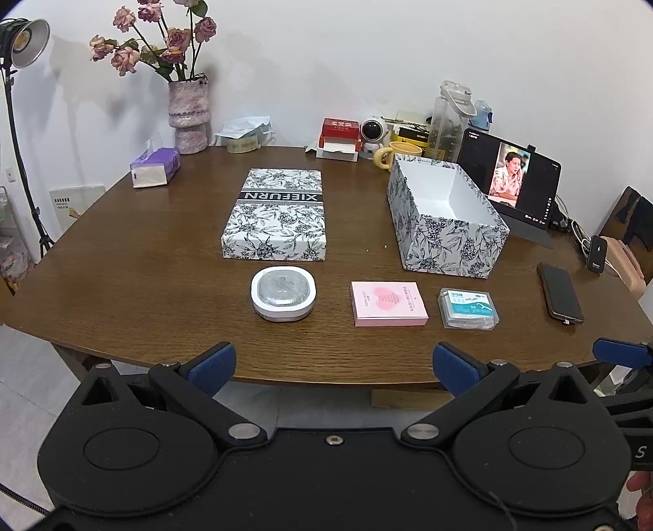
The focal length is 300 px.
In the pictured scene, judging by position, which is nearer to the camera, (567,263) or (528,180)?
(567,263)

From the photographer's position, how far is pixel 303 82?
2.575 feet

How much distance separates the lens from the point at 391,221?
582 millimetres

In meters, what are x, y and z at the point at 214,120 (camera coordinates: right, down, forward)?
(-0.387, -0.477, 0.842)

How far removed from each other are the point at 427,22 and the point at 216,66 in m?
0.645

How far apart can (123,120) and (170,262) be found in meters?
0.809

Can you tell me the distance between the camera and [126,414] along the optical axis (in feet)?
0.176

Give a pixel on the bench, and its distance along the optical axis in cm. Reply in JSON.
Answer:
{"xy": [122, 266], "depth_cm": 41.1}

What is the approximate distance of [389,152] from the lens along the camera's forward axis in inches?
30.08

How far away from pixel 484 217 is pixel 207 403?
0.537m

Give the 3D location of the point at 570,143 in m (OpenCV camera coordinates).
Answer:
(0.911, -0.482, 0.837)

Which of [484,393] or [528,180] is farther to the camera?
[528,180]

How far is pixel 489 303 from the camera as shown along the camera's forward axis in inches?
15.48

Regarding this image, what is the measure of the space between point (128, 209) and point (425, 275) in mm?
610

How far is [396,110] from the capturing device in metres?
0.835

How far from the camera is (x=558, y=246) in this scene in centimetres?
60.9

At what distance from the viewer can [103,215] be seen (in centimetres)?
52.2

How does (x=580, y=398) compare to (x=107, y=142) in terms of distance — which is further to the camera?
(x=107, y=142)
